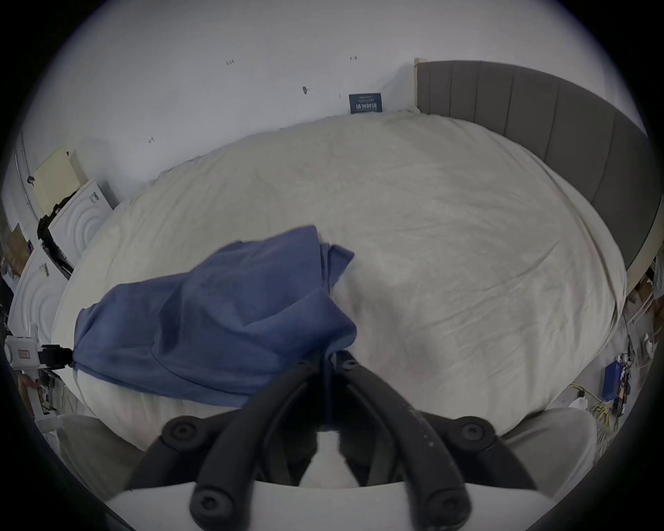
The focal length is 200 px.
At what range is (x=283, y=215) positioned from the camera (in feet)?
0.795

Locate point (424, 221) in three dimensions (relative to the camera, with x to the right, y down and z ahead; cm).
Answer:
(10.3, -4.9, 20.0)

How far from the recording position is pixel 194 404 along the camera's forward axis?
0.119 meters

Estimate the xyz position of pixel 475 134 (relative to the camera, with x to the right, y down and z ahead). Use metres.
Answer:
(0.399, -0.366, 0.367)

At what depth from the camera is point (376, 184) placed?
257 millimetres

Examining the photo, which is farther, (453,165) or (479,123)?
(479,123)

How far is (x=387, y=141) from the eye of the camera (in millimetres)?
375

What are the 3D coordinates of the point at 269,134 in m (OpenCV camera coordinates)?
(-0.267, -0.561, 0.687)

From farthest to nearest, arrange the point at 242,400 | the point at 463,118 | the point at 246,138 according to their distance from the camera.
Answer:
the point at 246,138, the point at 463,118, the point at 242,400

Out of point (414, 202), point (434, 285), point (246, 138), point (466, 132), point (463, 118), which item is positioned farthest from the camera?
point (246, 138)

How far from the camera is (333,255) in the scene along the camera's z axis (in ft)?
0.586

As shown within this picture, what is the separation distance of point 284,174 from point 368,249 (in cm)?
23.9

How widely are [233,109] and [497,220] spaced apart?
119.4cm

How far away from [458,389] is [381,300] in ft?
0.297

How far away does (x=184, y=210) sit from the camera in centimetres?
32.0

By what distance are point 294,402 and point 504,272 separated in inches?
8.12

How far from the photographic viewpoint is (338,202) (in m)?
0.240

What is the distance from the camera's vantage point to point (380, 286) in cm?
15.9

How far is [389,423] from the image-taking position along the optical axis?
0.047 m

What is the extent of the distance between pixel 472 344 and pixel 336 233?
0.165 m

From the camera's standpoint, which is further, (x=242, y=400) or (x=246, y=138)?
(x=246, y=138)

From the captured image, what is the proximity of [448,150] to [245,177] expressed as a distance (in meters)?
0.428

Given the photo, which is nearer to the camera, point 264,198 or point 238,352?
point 238,352
